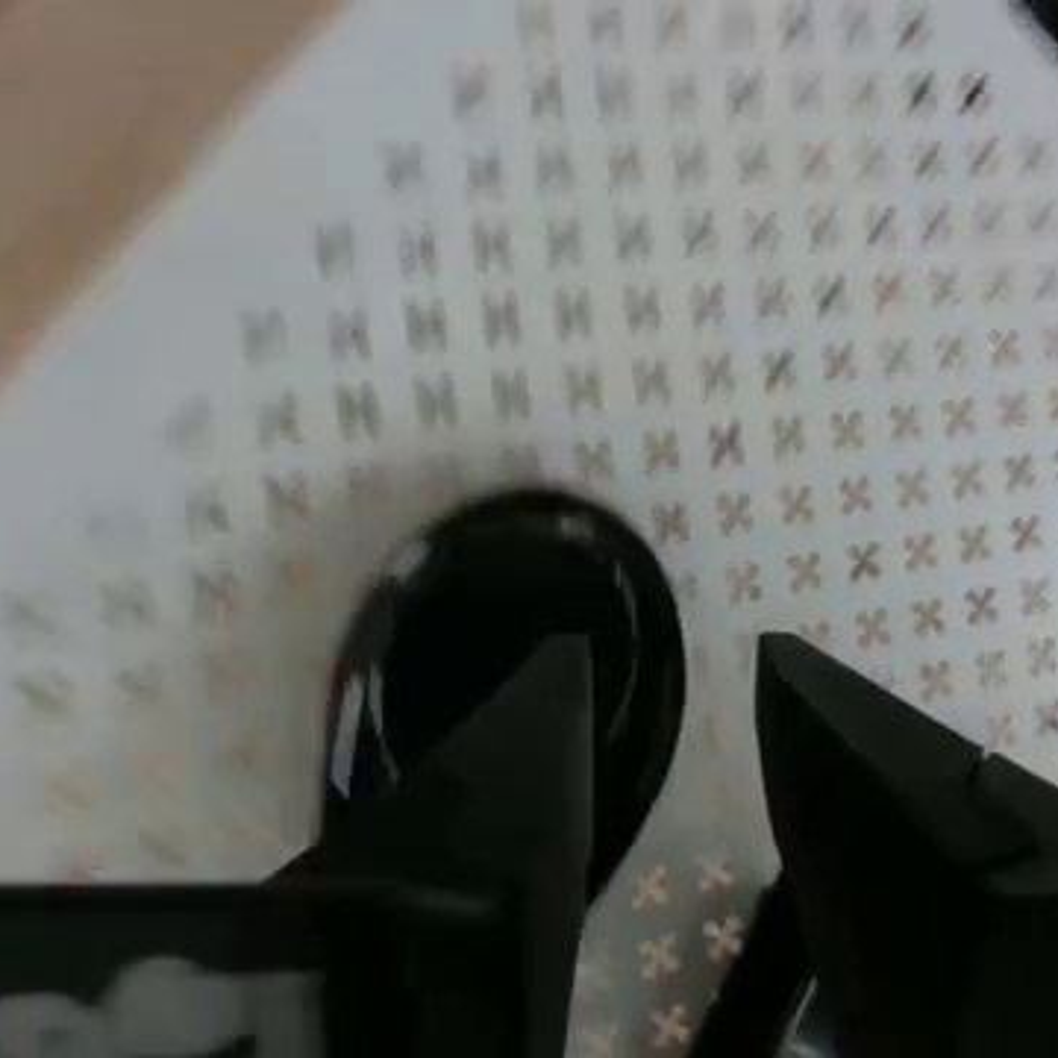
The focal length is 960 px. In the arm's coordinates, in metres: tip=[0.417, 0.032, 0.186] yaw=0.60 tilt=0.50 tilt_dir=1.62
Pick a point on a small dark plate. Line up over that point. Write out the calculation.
Small dark plate: at (533, 568)
Where the gripper would land: (617, 663)
Gap right in the image ≈ -0.013 m
Gap up in the image ≈ 0.013 m
Image right, in the arm's axes = (cos(yaw), sin(yaw)) = (cos(0.60), sin(0.60)) = (0.825, 0.565)
Image up, in the arm's axes = (-sin(yaw), cos(yaw)) = (-0.565, 0.825)
Move = gap right × image right + gap up × image up = -0.013 × (0.825, 0.565) + 0.013 × (-0.565, 0.825) = (-0.018, 0.003) m
New position = tip + move = (0.417, 0.032) + (-0.018, 0.003) = (0.399, 0.035) m
Distance to move = √((-0.018)² + 0.003²) = 0.018 m
Lined up before moving (within 0.02 m)? 0.018 < 0.02, so yes
